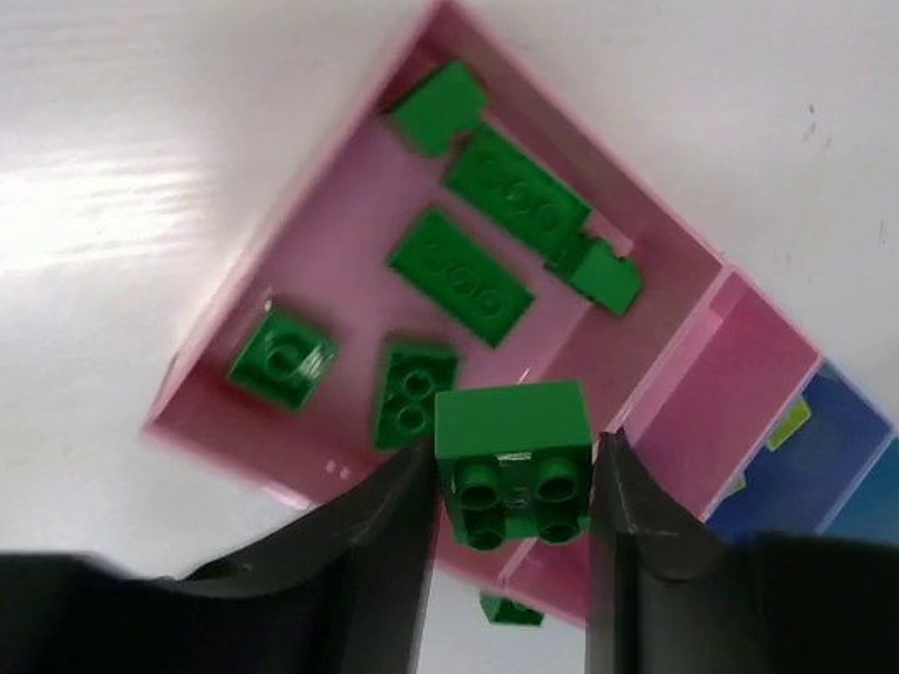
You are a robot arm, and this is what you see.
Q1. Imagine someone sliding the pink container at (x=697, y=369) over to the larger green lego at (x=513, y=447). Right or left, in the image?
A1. left

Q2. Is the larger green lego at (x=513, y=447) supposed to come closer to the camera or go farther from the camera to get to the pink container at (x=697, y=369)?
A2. farther

